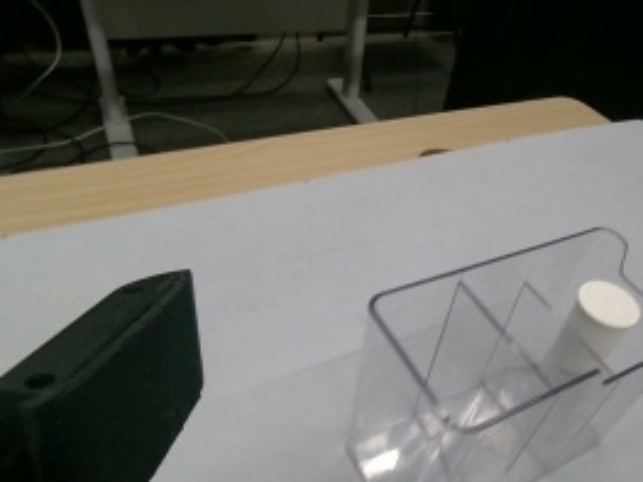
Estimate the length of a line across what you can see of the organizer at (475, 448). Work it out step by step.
Actual size: about 15.3 cm
Edges: (347, 447), (641, 291)
Size in pixels = sqrt((641 - 347)^2 + (447 - 291)^2) = 333 px
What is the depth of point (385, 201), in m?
0.402
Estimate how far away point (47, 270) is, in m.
0.309
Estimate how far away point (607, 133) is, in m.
0.540
